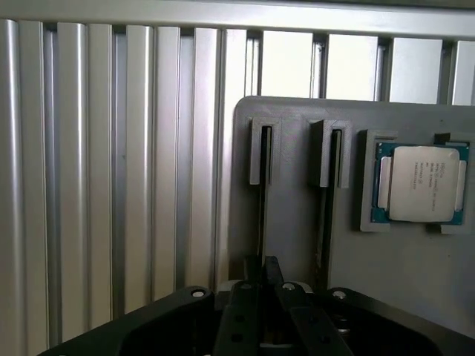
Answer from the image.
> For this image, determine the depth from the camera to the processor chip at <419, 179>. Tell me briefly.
The depth is 6.2 inches.
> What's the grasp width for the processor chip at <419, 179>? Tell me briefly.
Maybe 2.0 inches.
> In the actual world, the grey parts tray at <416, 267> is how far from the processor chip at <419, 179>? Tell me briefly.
About 2.3 inches.
